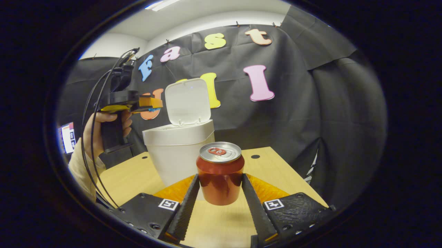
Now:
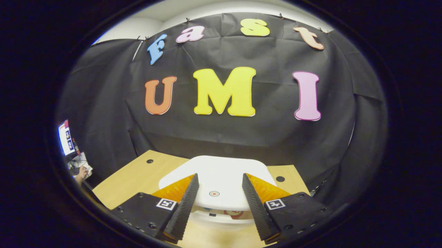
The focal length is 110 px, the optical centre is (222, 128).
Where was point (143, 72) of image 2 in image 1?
[137, 88]
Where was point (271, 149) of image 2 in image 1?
[241, 131]
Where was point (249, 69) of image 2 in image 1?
[211, 74]
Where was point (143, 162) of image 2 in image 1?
[138, 158]
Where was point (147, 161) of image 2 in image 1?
[142, 157]
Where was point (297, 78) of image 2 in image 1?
[247, 72]
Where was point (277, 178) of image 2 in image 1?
[253, 156]
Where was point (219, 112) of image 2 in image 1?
hidden
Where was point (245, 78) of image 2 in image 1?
[209, 81]
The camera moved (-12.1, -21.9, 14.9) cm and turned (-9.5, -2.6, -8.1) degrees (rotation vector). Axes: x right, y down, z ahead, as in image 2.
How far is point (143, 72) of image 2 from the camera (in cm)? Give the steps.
In image 1: (137, 88)
Lens distortion: too large to triangulate
Depth ≈ 65.2 cm
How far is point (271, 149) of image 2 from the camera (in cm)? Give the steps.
In image 1: (241, 131)
Lens distortion: too large to triangulate
Depth ≈ 58.9 cm
